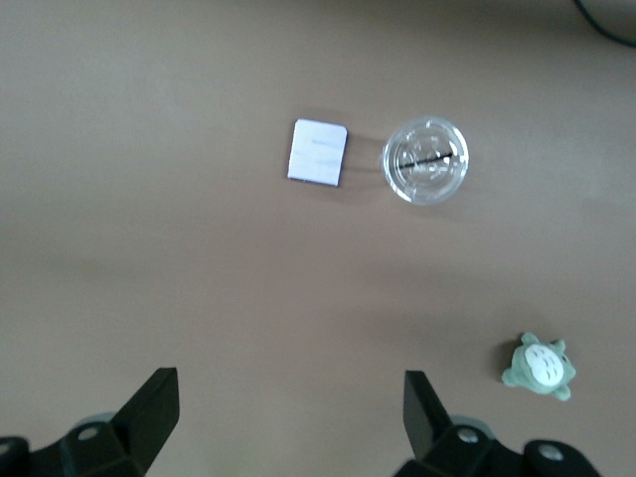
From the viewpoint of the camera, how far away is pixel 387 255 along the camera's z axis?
0.606m

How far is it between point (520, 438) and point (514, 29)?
0.675 m

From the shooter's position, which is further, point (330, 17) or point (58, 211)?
point (58, 211)

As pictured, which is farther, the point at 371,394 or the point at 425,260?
the point at 371,394

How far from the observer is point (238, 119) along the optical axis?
55.9cm

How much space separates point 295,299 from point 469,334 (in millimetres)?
295

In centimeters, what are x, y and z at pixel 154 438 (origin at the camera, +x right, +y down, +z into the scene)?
(-5.6, 6.7, 12.8)

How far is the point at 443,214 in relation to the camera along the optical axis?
597 mm

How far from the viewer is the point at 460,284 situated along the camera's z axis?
0.620 metres

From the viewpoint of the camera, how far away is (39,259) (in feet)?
1.921

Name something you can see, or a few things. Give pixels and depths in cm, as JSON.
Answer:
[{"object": "green plush", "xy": [543, 367], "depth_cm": 58.4}]

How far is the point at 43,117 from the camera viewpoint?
1.791 ft

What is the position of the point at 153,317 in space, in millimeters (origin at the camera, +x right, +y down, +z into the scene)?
(-266, 124, 611)

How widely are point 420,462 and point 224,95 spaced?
0.554m

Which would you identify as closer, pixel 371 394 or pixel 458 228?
pixel 458 228

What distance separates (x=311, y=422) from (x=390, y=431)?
138 mm

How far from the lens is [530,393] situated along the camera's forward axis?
0.662 metres

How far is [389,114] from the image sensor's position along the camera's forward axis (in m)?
0.566
